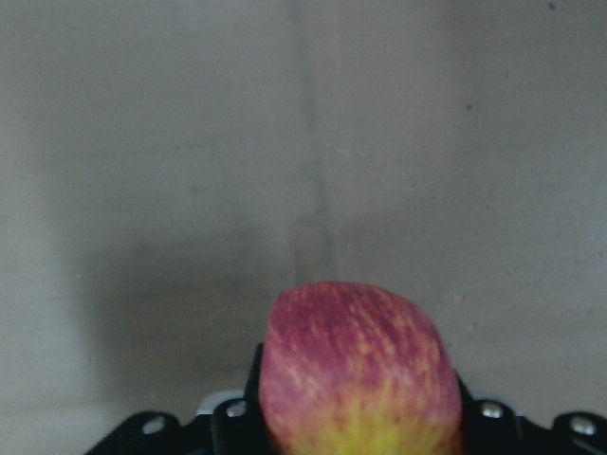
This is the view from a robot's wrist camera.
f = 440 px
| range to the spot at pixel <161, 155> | 6.9 inches. |
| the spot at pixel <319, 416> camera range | 4.0 inches. |
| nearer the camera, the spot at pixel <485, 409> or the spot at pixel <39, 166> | The spot at pixel <485, 409>. |
